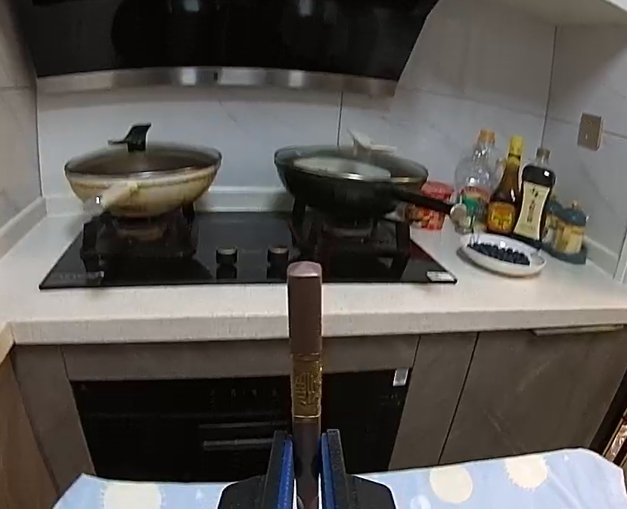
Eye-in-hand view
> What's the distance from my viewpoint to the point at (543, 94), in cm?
The camera sees the point at (543, 94) at a depth of 126.5 cm.
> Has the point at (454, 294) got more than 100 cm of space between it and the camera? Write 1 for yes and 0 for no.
0
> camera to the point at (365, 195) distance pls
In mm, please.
In this image, the depth of the point at (365, 195) is roughly 874 mm.
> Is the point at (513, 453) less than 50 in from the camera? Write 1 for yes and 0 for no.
1
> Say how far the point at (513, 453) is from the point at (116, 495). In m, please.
Measured in 3D, the distance from the point at (513, 453) to the point at (116, 495) is 0.911 m.
